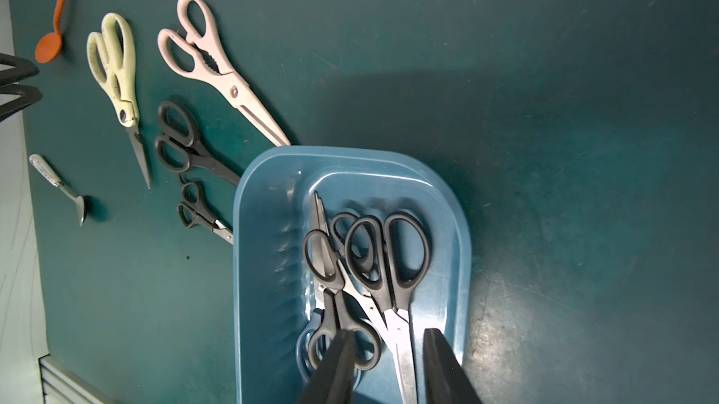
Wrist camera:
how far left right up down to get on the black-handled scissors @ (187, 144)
Jog 213 mm left and 3 mm up.
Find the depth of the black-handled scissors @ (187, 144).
Roughly 299 mm from the viewpoint.
